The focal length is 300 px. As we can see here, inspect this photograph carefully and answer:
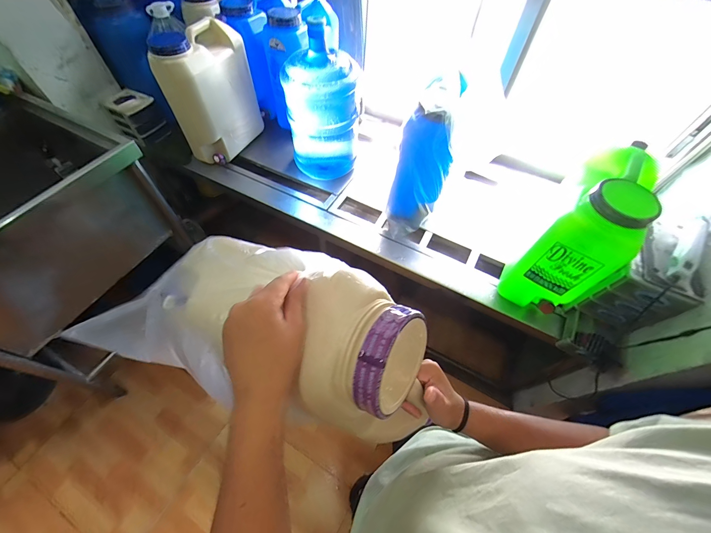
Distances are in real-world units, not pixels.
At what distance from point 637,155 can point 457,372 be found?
1194mm

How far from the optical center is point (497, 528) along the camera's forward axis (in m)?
0.22

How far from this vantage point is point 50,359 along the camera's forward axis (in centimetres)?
126.6

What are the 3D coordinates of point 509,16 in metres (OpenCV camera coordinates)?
(0.529, -0.858, 1.029)

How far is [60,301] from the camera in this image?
1.06 m

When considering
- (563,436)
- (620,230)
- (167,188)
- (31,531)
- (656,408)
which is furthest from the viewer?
(167,188)

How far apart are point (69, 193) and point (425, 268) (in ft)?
3.87

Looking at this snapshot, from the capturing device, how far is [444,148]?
0.82m

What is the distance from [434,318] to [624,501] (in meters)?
1.61

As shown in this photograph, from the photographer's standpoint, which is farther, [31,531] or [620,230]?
[31,531]

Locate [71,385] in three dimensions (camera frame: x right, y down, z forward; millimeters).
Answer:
(-1350, 565, 1426)

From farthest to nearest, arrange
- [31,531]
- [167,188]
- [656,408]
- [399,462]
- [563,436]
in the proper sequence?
[167,188] > [31,531] > [656,408] > [399,462] > [563,436]

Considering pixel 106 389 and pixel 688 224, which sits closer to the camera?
pixel 688 224

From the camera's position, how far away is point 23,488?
1.28m

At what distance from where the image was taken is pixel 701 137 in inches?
43.00

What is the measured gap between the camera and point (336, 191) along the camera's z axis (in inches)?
48.82

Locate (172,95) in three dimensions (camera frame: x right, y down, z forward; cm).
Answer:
(-64.6, -60.5, 106.2)

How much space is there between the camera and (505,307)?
3.216 ft

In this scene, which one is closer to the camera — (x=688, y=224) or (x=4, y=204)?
(x=688, y=224)

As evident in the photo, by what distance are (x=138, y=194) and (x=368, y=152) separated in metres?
1.01

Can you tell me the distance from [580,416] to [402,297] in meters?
0.94

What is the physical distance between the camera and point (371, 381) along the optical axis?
28.1cm

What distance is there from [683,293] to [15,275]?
182.4cm
